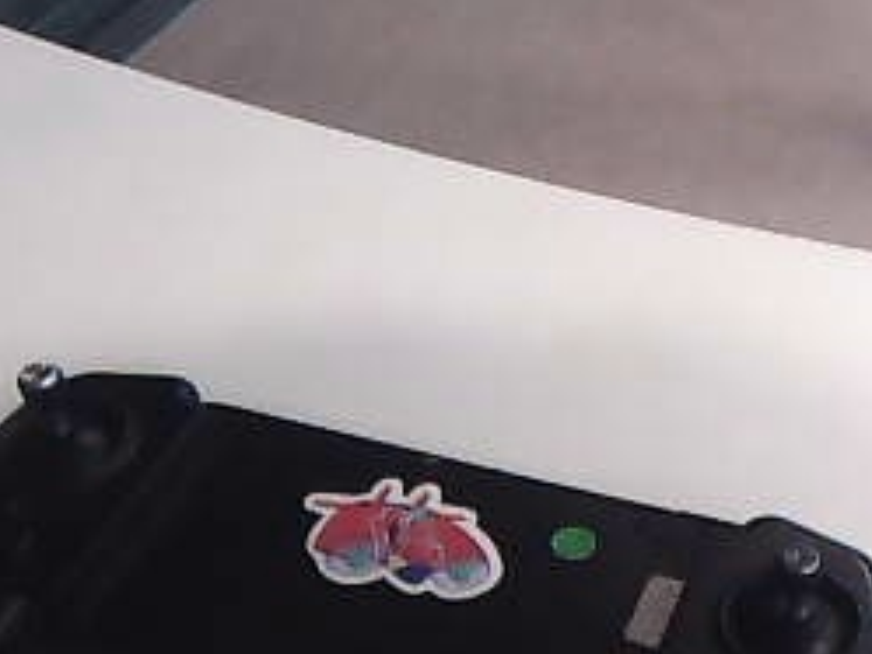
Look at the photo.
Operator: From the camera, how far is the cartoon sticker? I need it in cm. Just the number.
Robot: 36.1
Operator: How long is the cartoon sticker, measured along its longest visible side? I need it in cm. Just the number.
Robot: 4.2
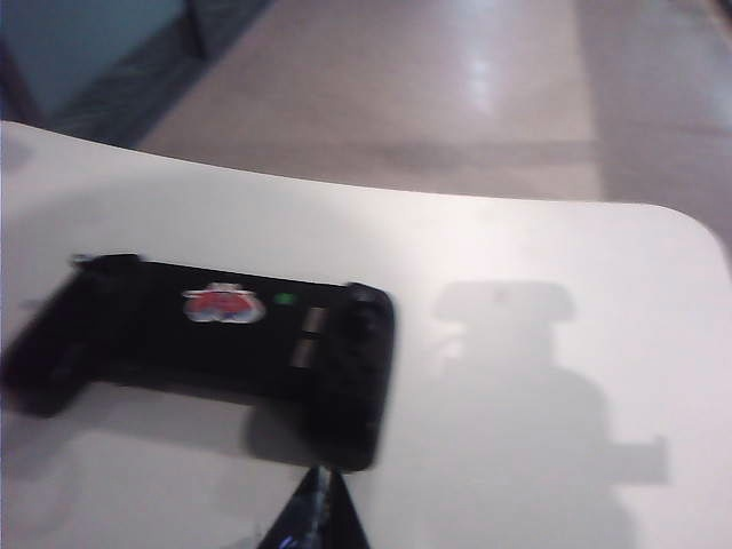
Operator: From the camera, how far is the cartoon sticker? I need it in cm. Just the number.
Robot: 33.3
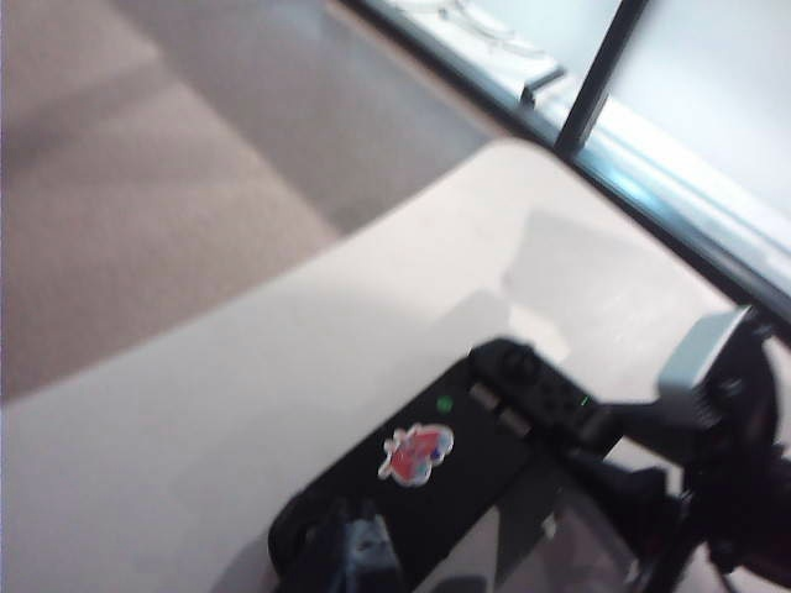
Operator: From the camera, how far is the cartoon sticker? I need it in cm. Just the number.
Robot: 34.4
